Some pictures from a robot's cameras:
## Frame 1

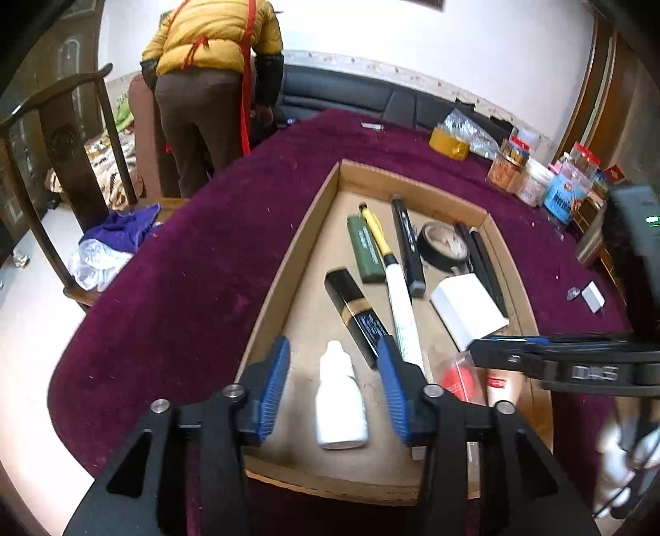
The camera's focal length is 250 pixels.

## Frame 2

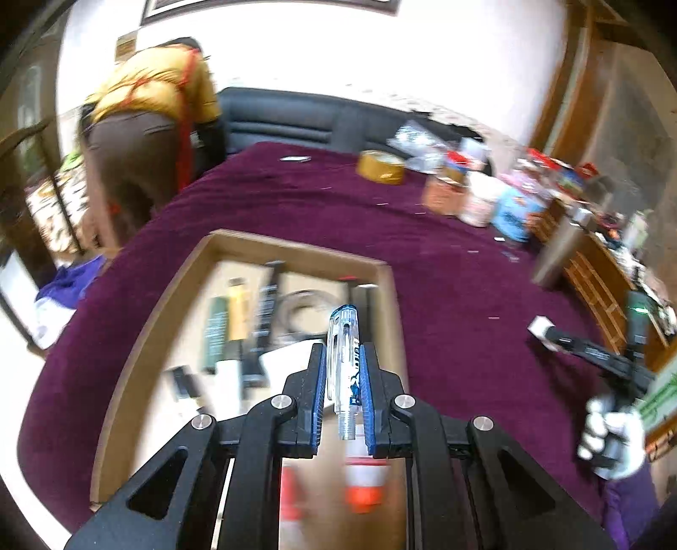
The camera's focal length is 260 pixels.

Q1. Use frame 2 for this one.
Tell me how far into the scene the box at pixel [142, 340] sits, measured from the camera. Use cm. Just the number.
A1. 15.8

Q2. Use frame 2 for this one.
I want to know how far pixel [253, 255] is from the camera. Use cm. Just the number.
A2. 28.8

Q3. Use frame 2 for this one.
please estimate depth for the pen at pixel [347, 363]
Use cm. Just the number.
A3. 11.0

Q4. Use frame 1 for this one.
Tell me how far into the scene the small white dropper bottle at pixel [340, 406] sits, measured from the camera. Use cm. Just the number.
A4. 11.9

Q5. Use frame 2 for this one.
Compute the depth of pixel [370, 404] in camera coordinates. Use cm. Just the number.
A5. 7.5

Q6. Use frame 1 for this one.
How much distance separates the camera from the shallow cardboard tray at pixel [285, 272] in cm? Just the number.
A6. 15.8

